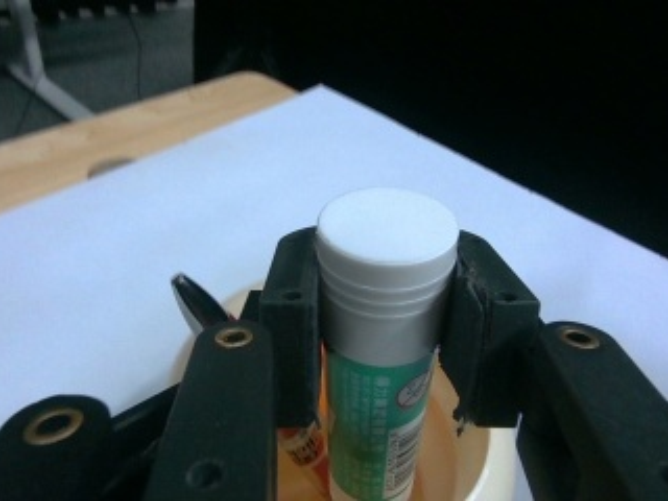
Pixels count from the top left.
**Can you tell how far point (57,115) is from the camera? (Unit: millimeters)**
1406 mm

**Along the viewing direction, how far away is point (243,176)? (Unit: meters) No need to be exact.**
0.35 m

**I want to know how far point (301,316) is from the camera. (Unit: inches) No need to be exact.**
3 in

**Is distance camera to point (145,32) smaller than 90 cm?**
no

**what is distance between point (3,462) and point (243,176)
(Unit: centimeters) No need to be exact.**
32 cm

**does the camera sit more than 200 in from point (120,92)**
no

